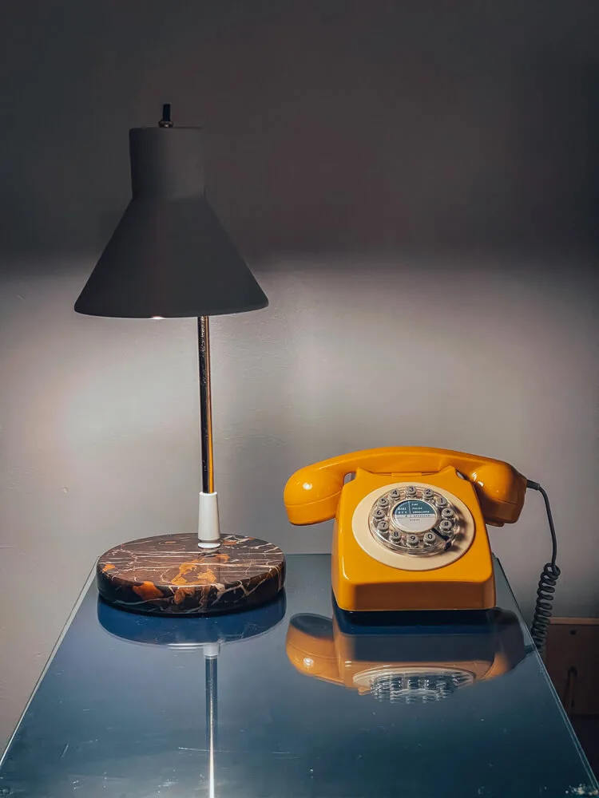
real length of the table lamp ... 0.5 metres
